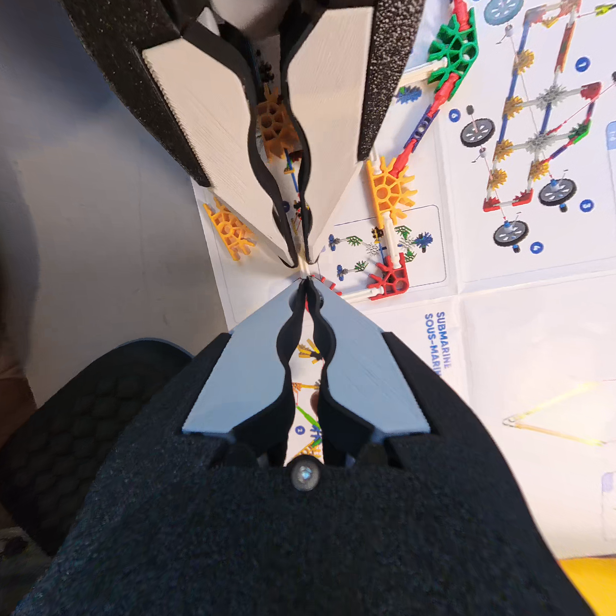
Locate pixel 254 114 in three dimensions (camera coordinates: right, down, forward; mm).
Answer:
(-18, -64, 85)

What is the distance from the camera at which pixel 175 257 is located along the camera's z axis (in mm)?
164

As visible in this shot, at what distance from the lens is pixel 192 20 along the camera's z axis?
0.072 metres

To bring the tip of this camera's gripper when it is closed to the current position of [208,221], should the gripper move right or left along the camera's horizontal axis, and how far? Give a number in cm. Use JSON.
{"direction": "left", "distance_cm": 6.2}

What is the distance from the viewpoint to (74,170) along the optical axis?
0.523 ft

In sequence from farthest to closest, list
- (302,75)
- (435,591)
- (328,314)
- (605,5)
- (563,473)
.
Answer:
(563,473)
(605,5)
(328,314)
(302,75)
(435,591)

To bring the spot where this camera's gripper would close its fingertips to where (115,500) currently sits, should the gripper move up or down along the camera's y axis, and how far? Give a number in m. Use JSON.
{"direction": "down", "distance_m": 0.053}

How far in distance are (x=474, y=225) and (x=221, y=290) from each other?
15.6 centimetres

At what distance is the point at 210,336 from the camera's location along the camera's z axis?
0.171 meters

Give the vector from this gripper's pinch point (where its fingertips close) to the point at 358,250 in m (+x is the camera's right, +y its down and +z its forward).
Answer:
(0.030, -0.020, 0.004)

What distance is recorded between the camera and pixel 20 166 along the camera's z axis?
16.1 cm

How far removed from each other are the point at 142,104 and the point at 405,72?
5.05 inches

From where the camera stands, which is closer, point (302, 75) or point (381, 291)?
point (302, 75)

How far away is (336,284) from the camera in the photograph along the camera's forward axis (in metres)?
0.161

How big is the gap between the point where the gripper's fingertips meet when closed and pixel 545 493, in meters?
0.206

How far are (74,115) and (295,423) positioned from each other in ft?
0.769

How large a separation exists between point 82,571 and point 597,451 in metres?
0.252

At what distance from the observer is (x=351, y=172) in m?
0.103

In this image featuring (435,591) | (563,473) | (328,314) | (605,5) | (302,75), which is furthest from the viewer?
(563,473)

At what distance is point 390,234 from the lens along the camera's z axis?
0.150 meters

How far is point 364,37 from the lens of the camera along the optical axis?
0.072m

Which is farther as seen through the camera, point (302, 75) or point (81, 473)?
point (81, 473)

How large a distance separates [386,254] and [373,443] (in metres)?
0.118

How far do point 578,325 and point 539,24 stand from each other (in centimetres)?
16.1

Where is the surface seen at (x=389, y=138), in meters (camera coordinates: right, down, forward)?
(0.045, -0.095, 0.145)

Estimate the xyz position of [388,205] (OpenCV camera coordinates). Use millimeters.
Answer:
(45, -58, 145)
